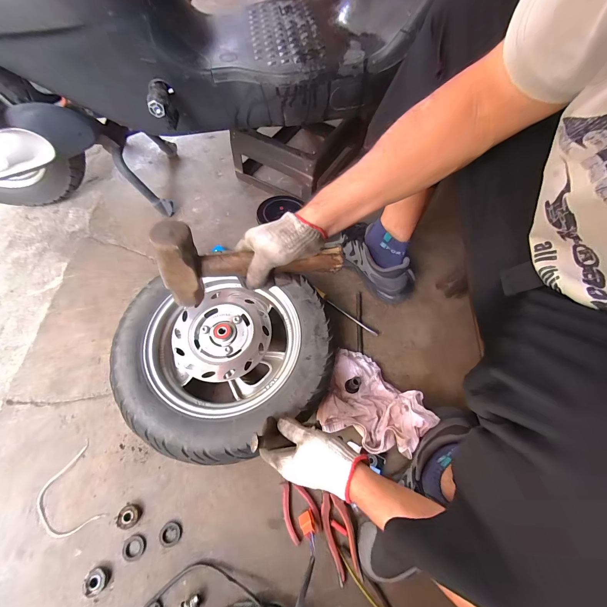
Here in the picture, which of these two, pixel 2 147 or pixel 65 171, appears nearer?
pixel 2 147

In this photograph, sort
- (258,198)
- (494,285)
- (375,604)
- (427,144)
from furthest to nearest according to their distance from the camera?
1. (258,198)
2. (375,604)
3. (494,285)
4. (427,144)

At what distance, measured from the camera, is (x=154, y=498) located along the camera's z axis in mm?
469

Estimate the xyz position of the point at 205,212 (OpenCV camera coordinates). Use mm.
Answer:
(-272, -255, 786)

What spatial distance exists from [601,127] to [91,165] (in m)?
1.201

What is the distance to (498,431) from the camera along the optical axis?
15.2 cm

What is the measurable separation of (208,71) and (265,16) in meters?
0.232

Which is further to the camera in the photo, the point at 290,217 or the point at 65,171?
the point at 65,171

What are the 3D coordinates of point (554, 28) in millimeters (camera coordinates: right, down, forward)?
(187, -204, 209)

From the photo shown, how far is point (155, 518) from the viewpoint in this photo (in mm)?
456

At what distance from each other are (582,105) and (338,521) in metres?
0.586

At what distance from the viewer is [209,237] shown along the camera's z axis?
2.389 ft

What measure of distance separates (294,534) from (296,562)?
0.036 m

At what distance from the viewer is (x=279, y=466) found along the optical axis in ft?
1.206

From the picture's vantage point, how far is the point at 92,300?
0.636 meters

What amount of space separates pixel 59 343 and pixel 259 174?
0.669 m

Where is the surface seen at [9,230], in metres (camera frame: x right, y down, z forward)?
(-0.816, -0.203, 0.782)

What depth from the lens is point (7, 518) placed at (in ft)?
1.476

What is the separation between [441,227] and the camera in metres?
0.795

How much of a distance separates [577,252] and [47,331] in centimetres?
86.4

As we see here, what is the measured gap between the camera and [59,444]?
500 millimetres

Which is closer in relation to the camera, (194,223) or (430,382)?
(430,382)

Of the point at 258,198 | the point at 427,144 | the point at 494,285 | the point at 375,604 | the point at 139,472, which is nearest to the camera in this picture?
the point at 427,144
